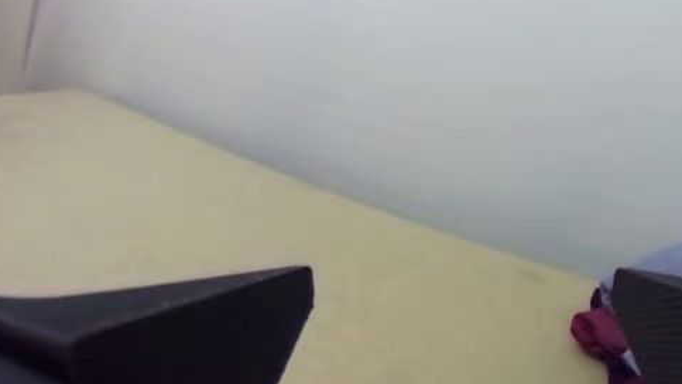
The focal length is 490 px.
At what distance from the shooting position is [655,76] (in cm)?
48.1

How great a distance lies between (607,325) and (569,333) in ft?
0.194

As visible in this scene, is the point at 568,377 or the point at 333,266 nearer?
the point at 568,377

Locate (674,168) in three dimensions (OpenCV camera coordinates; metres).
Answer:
(0.402, -0.024, 0.491)

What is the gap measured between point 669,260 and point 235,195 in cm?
46.1

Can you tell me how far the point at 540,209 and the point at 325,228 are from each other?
0.270 m

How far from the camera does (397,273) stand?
462mm

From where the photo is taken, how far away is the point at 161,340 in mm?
64

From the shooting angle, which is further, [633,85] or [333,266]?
[633,85]

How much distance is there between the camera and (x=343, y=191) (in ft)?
2.262

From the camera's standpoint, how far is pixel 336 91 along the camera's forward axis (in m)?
0.667

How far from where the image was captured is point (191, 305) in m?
0.070

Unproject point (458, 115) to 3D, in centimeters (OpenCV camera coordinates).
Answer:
(14.8, -9.8, 59.9)

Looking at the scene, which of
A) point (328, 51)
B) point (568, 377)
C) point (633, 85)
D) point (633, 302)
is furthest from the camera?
point (328, 51)

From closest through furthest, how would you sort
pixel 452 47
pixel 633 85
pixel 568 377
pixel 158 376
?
1. pixel 158 376
2. pixel 568 377
3. pixel 633 85
4. pixel 452 47

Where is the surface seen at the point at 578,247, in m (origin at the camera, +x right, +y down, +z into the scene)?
(0.297, 0.075, 0.562)

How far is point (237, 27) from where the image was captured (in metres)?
0.724

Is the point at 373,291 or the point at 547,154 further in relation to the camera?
the point at 547,154

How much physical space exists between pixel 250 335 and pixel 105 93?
37.90 inches

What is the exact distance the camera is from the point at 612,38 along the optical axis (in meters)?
0.496

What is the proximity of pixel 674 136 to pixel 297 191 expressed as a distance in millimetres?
481

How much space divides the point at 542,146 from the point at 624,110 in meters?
0.113

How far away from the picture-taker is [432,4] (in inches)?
23.09
